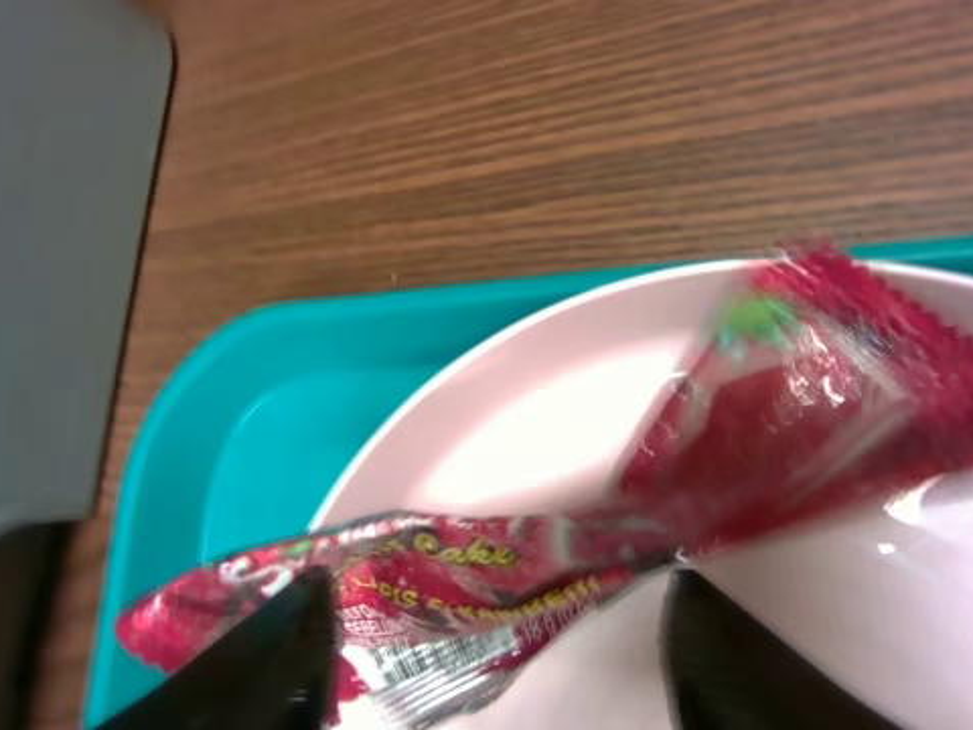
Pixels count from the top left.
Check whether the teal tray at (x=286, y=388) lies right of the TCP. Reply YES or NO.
NO
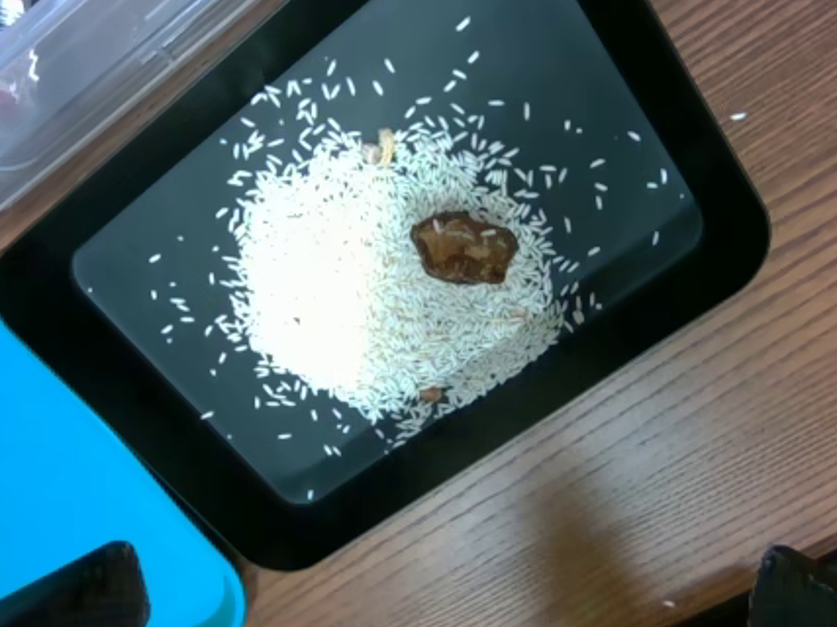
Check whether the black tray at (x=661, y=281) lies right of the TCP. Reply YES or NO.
YES
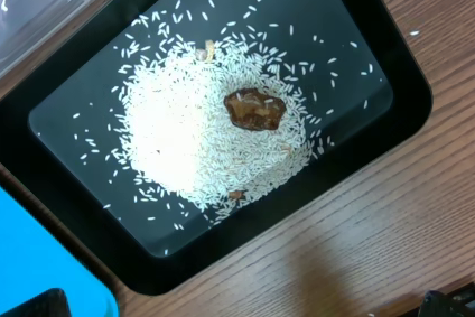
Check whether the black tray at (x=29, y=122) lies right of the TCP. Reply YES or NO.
NO
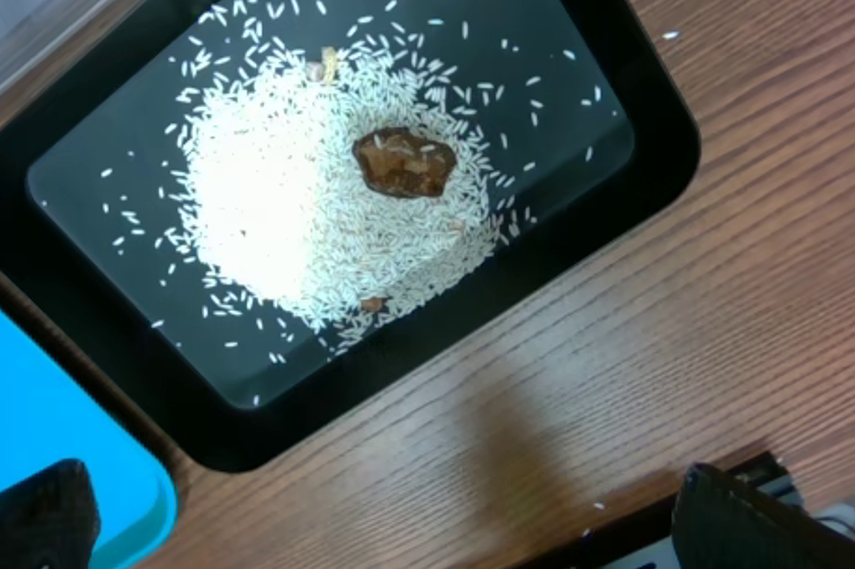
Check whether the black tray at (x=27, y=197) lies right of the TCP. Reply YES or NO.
NO
